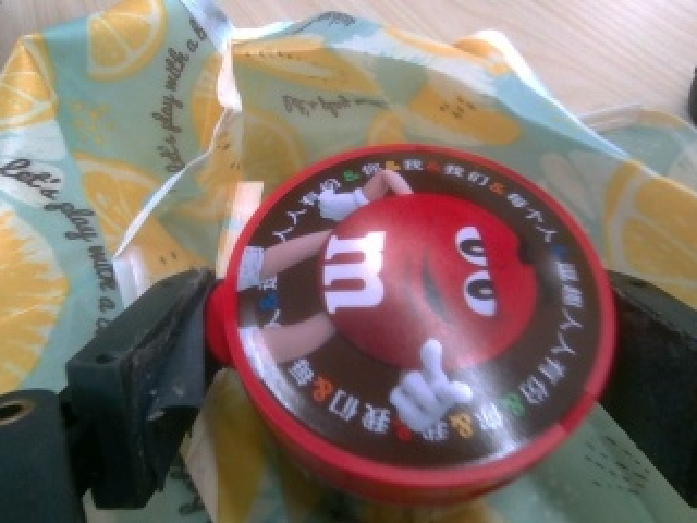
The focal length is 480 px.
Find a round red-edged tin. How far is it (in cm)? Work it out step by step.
Pixel: (449, 264)
Endpoints: (314, 166), (523, 469)
Size in the image = √((523 − 314)² + (469 − 166)²) = 368 px
Physical size ≈ 5.3 cm
Depth = focal length × physical size / size in the image = 480 × 5.3 / 368 = 6.9 cm
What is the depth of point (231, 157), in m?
0.109
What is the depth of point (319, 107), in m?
0.120
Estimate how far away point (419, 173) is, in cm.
7.6
